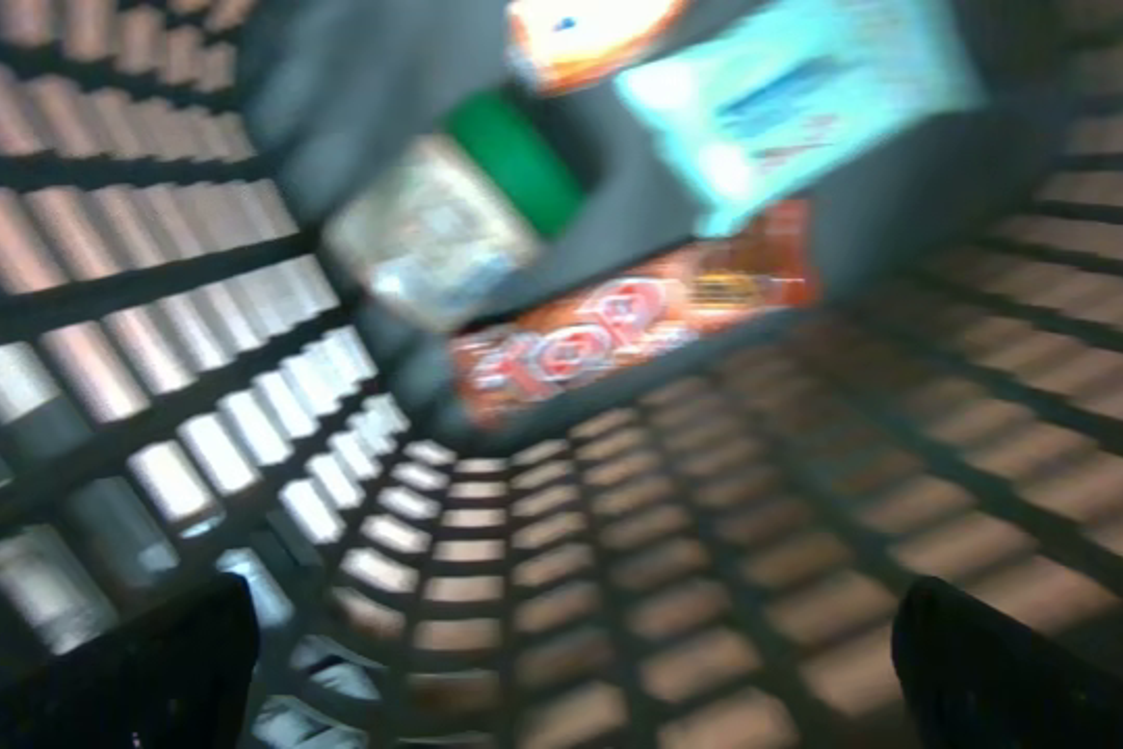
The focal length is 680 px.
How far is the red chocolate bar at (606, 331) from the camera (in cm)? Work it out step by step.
Physical span ≈ 17.7 cm
Edges: (463, 392), (806, 248)
Span in the image = √((806 - 463)² + (392 - 248)²) = 372 px
Depth = focal length · physical span / span in the image = 680 · 17.7 / 372 = 32.4 cm
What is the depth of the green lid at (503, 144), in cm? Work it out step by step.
Physical span ≈ 6.0 cm
Edges: (465, 102), (572, 219)
Span in the image = √((572 - 465)² + (219 - 102)²) = 159 px
Depth = focal length · physical span / span in the image = 680 · 6.0 / 159 = 25.7 cm
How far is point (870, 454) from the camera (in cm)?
22.0
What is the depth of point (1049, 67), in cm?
30.9
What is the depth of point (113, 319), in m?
0.179
